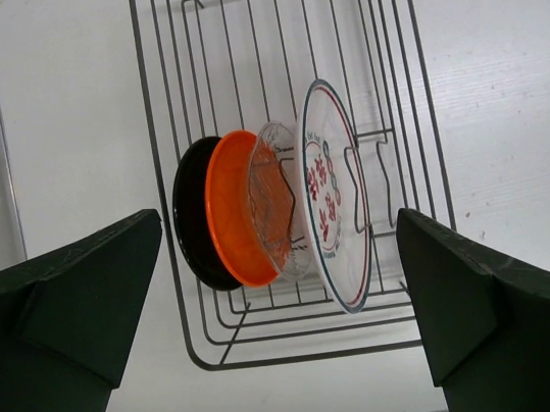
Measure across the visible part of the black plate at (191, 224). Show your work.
Real span ≈ 12.7 cm
Opposite edges: (191, 145), (212, 288)
Span in pixels = √((212 − 191)² + (288 − 145)²) = 145 px
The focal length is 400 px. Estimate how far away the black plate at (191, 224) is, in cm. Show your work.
Distance from the camera = focal length × real span ÷ span in pixels = 400 × 12.7 ÷ 145 = 35.0 cm
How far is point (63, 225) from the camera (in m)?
0.486
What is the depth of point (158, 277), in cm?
47.2
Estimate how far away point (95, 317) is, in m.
0.099
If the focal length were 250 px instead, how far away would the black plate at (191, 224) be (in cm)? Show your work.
Distance from the camera = focal length × real span ÷ span in pixels = 250 × 12.7 ÷ 145 = 21.9 cm
